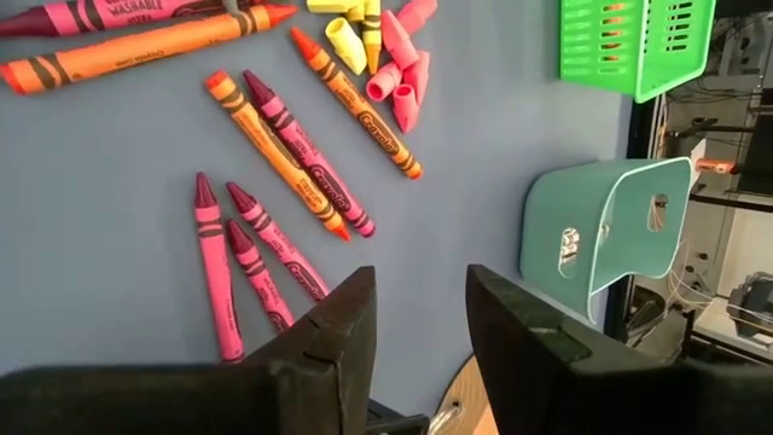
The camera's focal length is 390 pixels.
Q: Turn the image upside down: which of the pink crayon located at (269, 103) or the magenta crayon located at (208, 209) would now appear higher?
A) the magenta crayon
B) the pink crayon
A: A)
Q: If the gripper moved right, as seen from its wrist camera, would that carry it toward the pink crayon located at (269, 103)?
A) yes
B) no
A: B)
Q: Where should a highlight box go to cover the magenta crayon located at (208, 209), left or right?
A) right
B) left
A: B)
